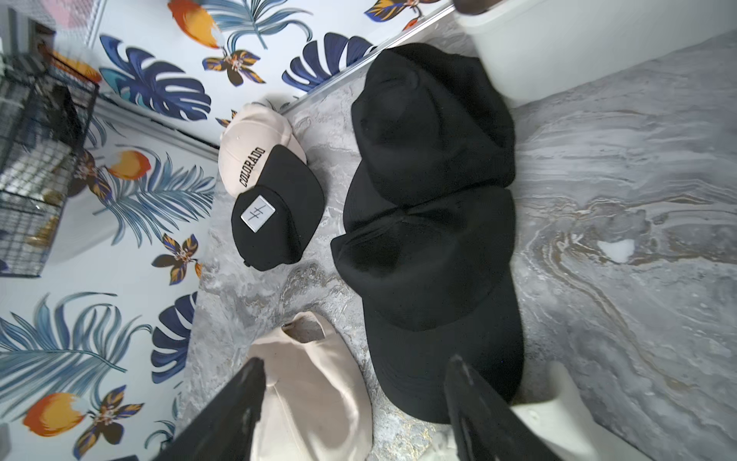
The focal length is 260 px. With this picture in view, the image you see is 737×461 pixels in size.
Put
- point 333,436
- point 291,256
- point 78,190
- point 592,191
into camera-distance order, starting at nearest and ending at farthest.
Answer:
point 592,191 → point 333,436 → point 291,256 → point 78,190

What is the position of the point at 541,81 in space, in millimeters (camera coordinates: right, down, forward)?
(174, -127, 243)

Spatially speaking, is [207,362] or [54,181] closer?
[54,181]

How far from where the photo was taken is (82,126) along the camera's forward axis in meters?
0.508

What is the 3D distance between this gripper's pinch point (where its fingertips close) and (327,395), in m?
0.255

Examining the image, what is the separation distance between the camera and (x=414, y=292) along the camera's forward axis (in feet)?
0.793

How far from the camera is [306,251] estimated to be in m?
0.451

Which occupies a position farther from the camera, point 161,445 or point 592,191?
point 161,445

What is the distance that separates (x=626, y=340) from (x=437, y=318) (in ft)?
0.466

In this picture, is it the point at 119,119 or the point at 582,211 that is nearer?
the point at 582,211

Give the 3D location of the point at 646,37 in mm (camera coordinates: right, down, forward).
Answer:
(234, -141, 207)

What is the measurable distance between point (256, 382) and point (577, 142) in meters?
0.317

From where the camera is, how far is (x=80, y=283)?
554 mm

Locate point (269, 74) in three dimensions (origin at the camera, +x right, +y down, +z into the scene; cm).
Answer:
(-18.0, -29.1, 53.3)

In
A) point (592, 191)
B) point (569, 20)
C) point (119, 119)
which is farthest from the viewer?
point (119, 119)

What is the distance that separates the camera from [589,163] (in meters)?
0.237

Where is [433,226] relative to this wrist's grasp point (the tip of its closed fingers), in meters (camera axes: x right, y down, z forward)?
(0.071, -0.050, 0.148)

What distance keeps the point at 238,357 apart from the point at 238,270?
0.543 ft

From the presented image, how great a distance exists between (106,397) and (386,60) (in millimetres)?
836

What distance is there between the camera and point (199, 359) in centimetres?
59.6

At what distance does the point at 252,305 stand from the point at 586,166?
1.771 feet

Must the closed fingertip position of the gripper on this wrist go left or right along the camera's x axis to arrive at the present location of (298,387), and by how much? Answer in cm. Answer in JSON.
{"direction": "left", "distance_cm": 7.0}

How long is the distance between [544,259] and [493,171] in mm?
91

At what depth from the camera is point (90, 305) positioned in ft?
1.846

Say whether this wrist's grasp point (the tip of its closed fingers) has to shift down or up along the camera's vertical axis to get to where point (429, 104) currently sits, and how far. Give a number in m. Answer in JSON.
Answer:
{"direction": "up", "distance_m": 0.163}

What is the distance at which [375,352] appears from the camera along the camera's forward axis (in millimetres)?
324

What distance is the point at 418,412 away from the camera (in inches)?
10.62
